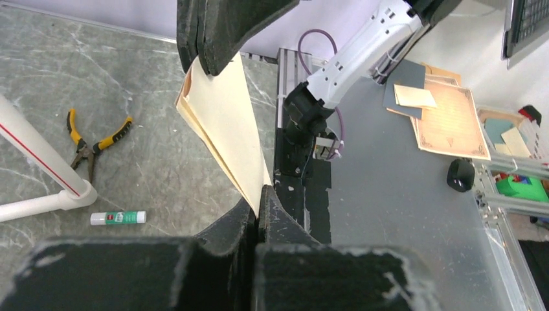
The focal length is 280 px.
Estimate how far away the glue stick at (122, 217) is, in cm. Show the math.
True size ≈ 8.4 cm
Endpoints: (90, 219), (145, 216)
Size in the image = √((145 − 90)² + (219 − 216)²) = 55 px
Distance from the camera = focal length × true size ÷ size in the image = 280 × 8.4 ÷ 55 = 42.8 cm
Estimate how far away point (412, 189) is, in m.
0.648
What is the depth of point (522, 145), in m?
1.224
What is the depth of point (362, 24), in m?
0.700
